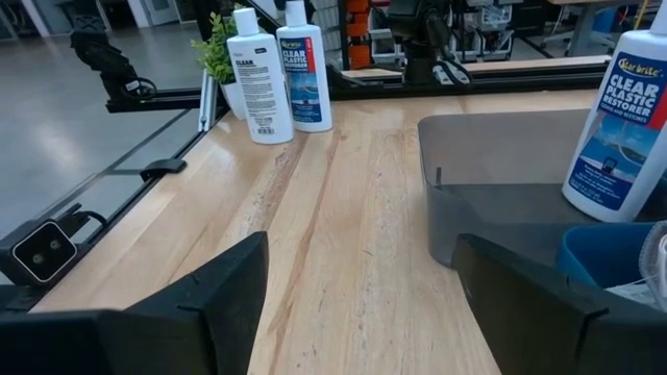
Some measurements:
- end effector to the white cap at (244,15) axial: 37 cm
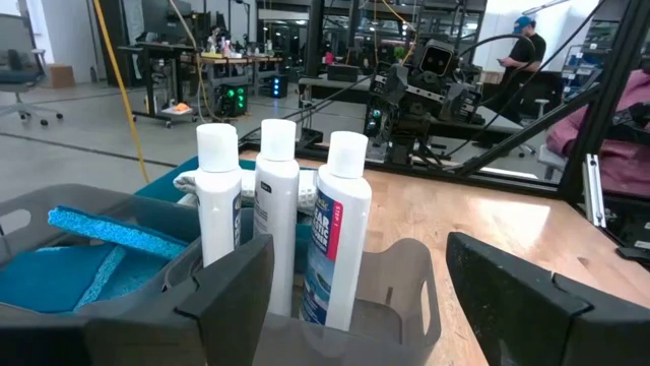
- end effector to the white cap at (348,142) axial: 13 cm
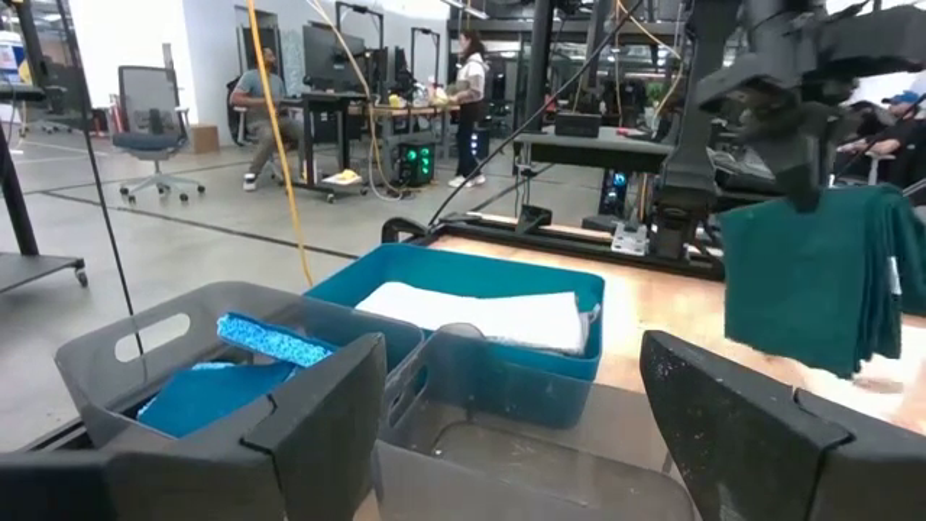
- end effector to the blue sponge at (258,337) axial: 16 cm
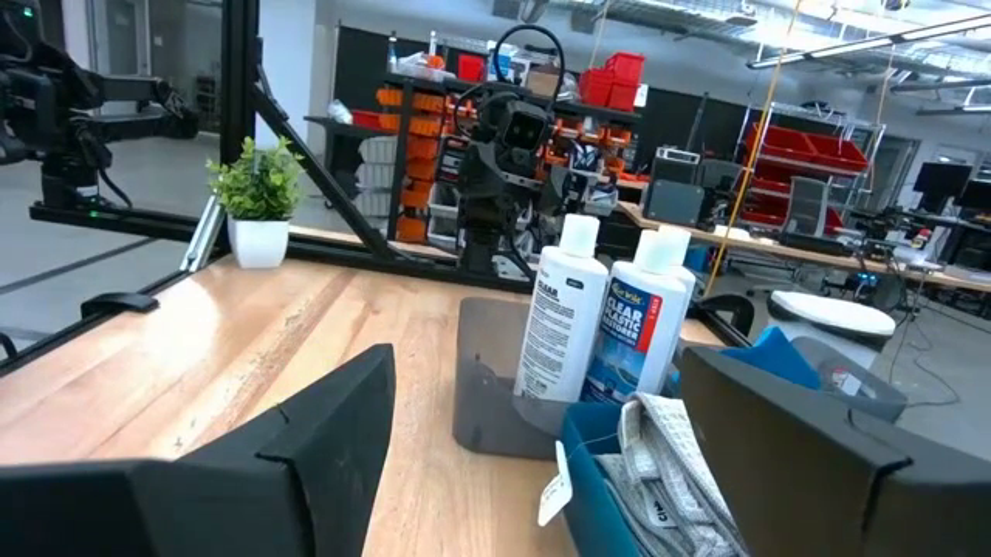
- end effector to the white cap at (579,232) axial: 27 cm
